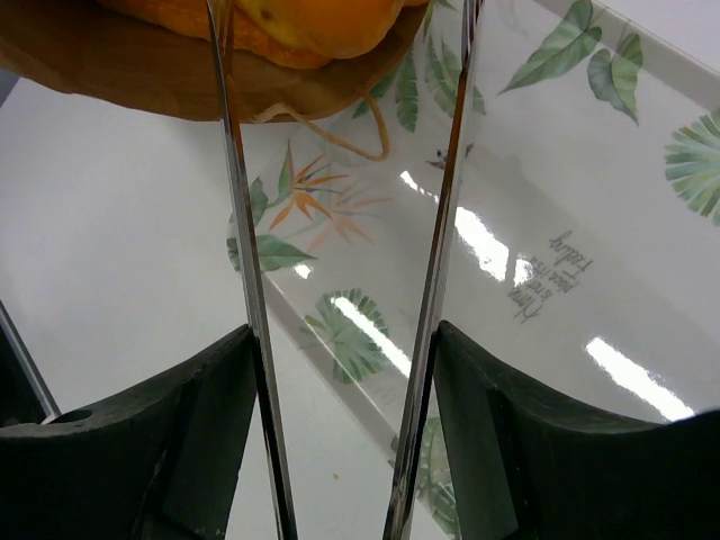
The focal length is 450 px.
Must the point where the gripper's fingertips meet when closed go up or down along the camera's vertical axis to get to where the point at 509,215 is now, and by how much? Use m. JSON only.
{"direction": "up", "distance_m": 0.058}

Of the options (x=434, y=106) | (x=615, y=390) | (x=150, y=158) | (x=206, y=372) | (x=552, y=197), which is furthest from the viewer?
(x=150, y=158)

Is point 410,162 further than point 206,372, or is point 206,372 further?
point 410,162

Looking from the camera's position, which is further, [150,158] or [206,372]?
[150,158]

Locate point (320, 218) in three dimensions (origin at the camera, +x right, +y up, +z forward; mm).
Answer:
(-34, 43, 356)

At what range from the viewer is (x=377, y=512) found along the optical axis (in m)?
0.316

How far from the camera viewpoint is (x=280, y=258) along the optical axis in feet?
1.202

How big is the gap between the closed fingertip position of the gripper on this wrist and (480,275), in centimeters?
17.7

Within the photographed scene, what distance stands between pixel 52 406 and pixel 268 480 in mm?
265

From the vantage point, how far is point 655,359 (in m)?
0.260

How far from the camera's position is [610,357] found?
0.269 meters

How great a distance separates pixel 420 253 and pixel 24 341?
1.463ft

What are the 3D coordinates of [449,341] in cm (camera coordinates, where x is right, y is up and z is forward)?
(2.4, -1.9, 12.2)

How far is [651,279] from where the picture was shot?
26.5cm

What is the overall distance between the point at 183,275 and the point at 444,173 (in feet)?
0.812

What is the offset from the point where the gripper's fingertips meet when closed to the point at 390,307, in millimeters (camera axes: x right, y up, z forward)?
(26, -6, 176)

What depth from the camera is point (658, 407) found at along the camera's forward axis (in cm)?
25.7

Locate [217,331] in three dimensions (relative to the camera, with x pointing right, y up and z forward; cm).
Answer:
(-12.4, -5.0, 38.2)

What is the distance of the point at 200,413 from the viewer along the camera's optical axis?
92mm

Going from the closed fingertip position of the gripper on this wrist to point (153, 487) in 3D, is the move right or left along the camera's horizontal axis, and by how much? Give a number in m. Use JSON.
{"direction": "left", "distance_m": 0.029}

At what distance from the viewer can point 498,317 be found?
295 mm

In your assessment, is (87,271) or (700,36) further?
(87,271)

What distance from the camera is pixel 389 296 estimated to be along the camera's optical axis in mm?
326

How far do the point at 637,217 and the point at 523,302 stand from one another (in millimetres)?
85

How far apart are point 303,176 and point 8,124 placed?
0.422 meters

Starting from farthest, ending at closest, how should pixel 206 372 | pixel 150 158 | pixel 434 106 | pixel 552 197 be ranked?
pixel 150 158 > pixel 434 106 > pixel 552 197 > pixel 206 372

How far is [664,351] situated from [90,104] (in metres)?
0.569
